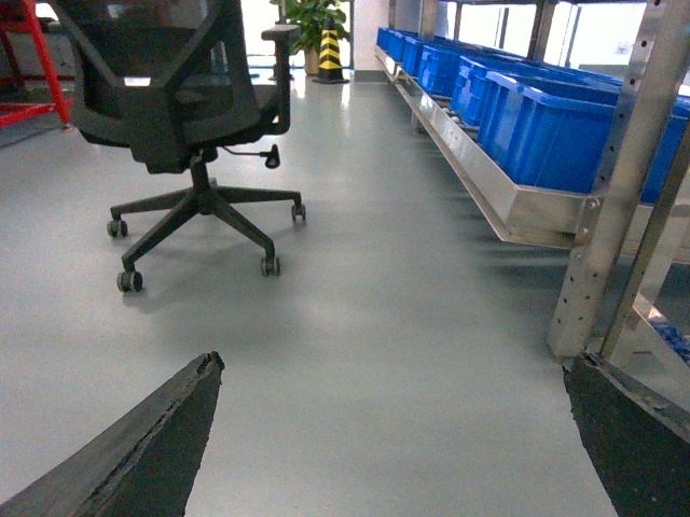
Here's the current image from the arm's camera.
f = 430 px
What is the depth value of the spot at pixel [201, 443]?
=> It's roughly 0.094 metres from the lens.
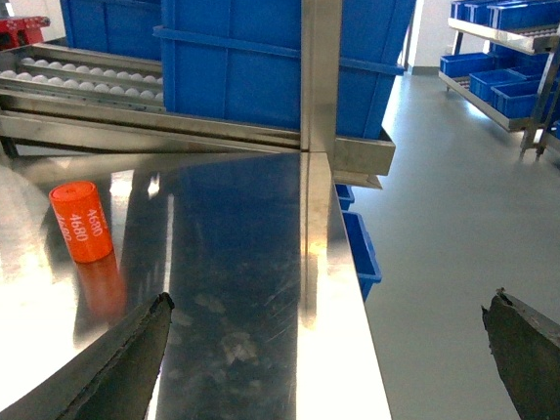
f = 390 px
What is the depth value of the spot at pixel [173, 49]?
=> It's roughly 0.758 metres from the lens.
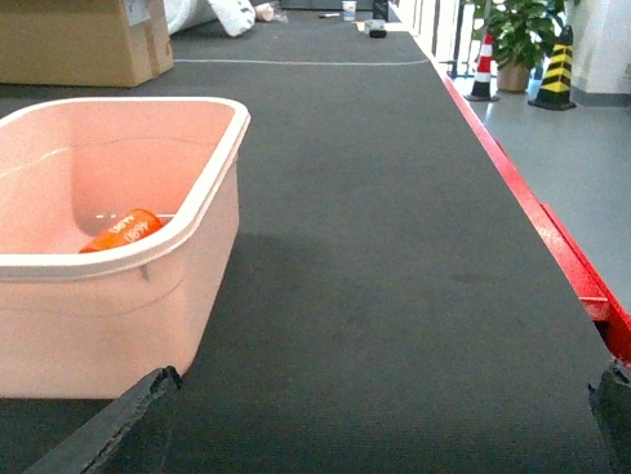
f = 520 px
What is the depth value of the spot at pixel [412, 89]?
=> It's roughly 1.270 metres from the lens.
